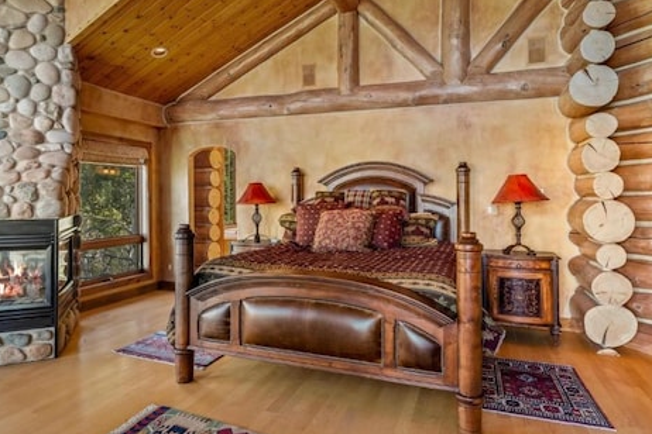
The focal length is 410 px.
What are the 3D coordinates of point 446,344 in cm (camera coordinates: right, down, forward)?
(67, 71, 230)

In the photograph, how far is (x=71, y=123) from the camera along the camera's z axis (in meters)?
3.83

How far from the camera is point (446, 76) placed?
4619 mm

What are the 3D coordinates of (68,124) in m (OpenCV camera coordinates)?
(-2.39, -0.86, 3.82)

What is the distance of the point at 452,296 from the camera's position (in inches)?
93.5

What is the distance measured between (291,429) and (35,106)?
3.56 m

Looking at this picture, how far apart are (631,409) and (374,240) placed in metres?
2.25

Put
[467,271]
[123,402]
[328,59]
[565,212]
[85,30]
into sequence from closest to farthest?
[467,271], [123,402], [85,30], [565,212], [328,59]

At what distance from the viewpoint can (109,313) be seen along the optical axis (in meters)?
4.78

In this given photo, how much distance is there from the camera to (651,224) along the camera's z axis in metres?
3.39

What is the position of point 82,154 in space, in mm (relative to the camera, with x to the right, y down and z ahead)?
(-2882, -744, 4872)

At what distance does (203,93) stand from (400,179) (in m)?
2.98

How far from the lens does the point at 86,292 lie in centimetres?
496

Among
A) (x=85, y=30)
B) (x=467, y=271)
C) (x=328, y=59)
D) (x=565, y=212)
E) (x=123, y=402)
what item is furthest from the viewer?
(x=328, y=59)

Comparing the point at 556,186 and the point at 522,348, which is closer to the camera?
the point at 522,348

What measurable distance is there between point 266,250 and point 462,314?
6.74 ft

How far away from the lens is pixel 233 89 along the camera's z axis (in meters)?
5.63

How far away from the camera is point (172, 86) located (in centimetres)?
550

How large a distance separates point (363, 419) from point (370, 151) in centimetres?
326

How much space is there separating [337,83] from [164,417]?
13.3ft

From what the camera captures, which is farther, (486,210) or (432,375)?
(486,210)

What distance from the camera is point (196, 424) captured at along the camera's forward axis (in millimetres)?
2429

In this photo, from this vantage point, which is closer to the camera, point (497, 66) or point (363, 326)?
point (363, 326)
